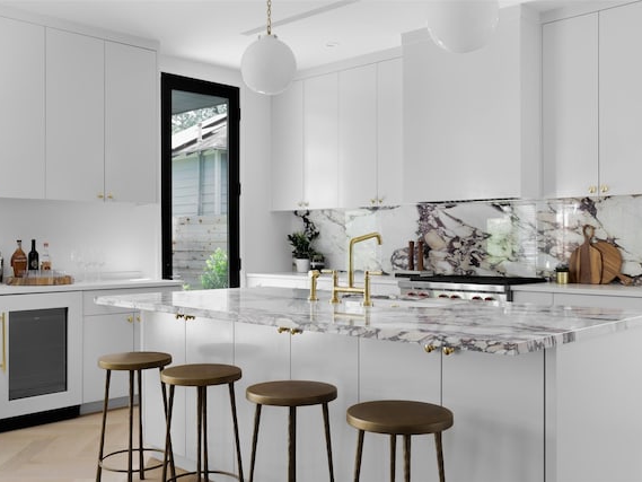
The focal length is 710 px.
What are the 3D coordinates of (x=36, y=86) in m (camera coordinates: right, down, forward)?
(-1.92, -1.04, 4.77)

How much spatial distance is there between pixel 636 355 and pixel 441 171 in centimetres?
266

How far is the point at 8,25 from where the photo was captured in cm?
462

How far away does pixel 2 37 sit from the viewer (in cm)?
460

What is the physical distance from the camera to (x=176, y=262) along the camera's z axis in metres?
5.93

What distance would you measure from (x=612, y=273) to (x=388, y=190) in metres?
1.80

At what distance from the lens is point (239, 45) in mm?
5530

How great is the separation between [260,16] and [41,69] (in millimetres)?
1526

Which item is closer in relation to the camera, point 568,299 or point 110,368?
point 110,368

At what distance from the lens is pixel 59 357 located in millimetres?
4643

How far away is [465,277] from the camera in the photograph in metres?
5.27

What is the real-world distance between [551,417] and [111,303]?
214cm

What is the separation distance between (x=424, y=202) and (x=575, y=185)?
112cm

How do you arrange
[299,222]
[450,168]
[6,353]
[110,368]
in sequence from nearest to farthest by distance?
[110,368], [6,353], [450,168], [299,222]

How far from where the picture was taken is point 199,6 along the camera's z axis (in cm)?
465

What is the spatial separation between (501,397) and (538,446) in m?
0.19

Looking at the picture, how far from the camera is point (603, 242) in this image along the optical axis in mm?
4877

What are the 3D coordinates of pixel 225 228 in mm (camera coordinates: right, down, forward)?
(-849, -110, 6289)

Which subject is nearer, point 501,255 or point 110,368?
point 110,368

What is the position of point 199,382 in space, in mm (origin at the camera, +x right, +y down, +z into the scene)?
(-505, 584, 2940)

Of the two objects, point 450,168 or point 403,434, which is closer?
point 403,434

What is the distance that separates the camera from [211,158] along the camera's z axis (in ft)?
20.3

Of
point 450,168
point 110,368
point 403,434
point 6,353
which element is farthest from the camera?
point 450,168
